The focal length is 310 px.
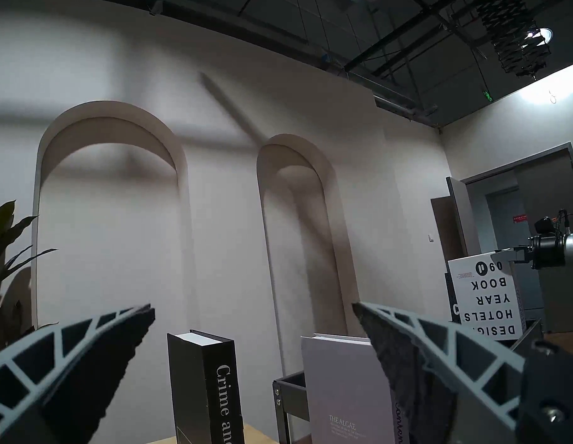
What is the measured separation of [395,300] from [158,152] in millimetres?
2193

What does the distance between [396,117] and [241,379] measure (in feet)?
11.74

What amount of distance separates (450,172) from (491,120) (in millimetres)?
884

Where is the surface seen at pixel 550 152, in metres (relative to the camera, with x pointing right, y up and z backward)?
(3.204, 0.834, -3.363)

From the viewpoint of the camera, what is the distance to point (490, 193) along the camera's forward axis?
226.31 inches

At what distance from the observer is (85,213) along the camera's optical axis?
154.6 centimetres

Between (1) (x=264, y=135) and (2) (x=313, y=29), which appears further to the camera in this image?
(2) (x=313, y=29)

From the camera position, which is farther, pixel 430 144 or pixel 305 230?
pixel 430 144

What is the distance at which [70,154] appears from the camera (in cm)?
155.9

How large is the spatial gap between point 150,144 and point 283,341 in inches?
62.94

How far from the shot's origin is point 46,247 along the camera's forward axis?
1389 mm

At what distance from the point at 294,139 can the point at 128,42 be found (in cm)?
136.3

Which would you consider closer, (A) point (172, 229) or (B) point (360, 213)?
(A) point (172, 229)

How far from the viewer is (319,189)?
2690mm

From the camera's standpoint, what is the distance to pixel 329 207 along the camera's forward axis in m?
2.62

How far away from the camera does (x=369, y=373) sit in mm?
367

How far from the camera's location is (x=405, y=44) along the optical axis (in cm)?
454.2

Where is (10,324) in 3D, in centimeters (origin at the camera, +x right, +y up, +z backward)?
(-113.6, -43.2, -103.9)

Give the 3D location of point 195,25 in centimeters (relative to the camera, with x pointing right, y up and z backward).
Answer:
(-65.6, 144.7, -208.0)

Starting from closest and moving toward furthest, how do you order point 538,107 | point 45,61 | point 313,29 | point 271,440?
1. point 271,440
2. point 45,61
3. point 538,107
4. point 313,29

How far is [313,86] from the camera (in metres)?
2.70

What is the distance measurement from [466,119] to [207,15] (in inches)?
146.24

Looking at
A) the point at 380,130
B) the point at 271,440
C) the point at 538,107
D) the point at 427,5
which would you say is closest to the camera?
the point at 271,440
